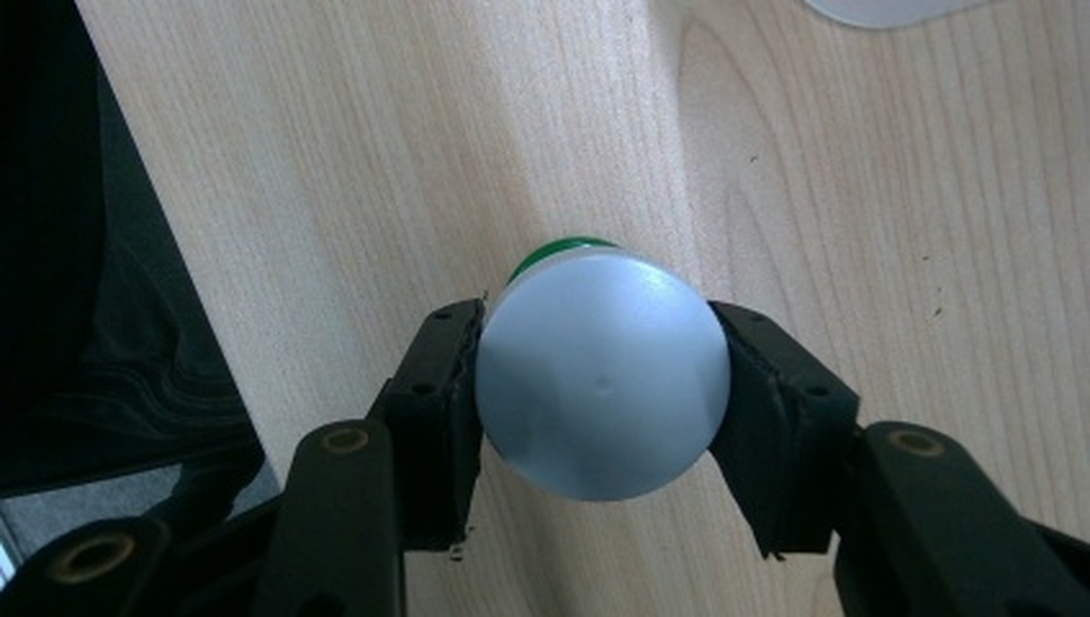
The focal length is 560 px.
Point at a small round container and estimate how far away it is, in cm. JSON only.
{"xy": [600, 386], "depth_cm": 8.4}
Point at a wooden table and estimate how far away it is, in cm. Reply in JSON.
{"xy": [834, 165], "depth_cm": 13.2}
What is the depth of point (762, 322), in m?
0.09
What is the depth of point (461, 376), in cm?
7.9
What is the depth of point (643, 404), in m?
0.09
